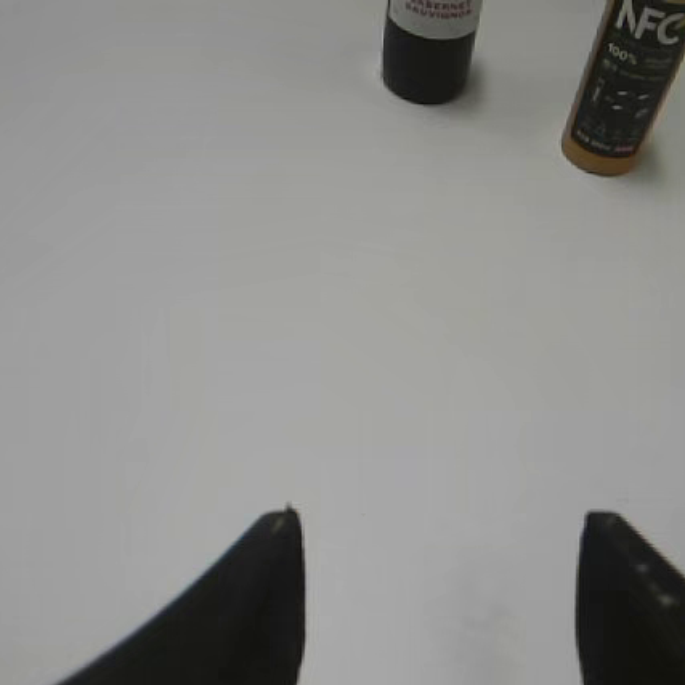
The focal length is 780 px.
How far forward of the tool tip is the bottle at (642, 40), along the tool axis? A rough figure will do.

37 cm

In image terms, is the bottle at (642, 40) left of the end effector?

No

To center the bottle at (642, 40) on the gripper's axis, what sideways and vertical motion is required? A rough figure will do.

11 cm right and 9 cm up

